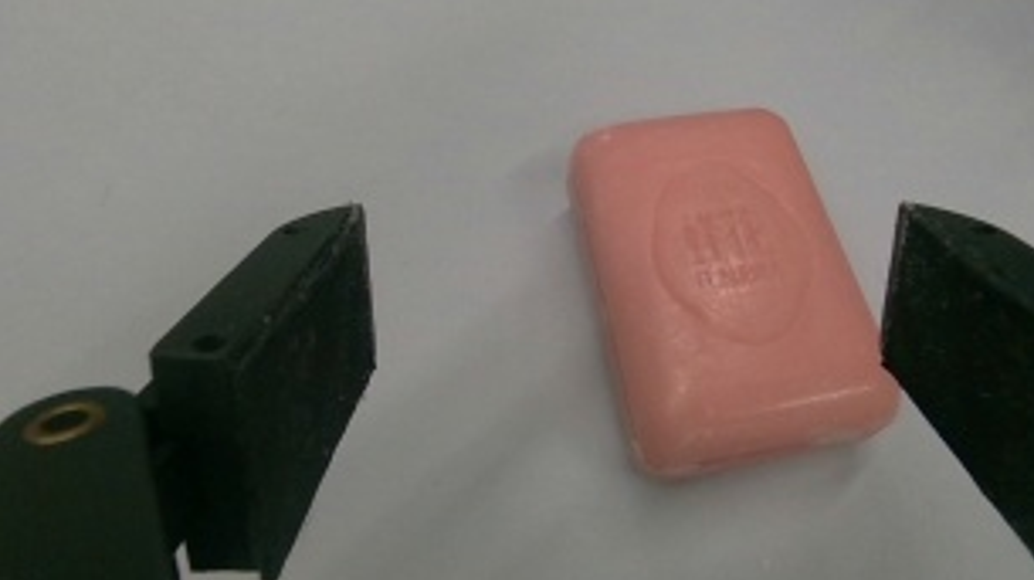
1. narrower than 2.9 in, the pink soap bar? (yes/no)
Yes.
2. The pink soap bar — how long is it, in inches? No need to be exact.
3
